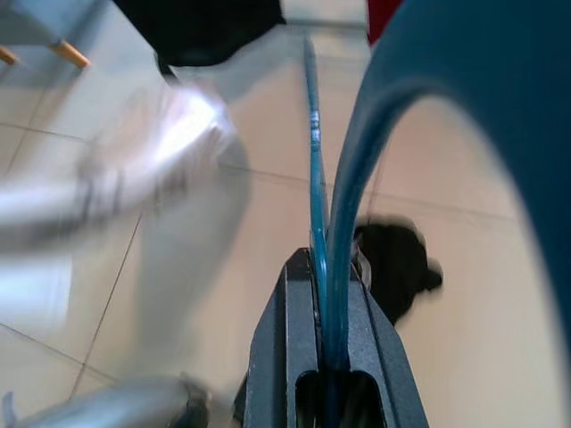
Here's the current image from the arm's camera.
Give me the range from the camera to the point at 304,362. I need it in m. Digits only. 0.065
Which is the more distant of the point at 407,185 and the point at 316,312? point at 407,185
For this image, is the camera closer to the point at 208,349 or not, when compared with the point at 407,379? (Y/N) N
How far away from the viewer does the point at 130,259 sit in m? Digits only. 0.931
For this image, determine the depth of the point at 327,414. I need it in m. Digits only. 0.068
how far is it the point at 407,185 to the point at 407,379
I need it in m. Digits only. 0.739
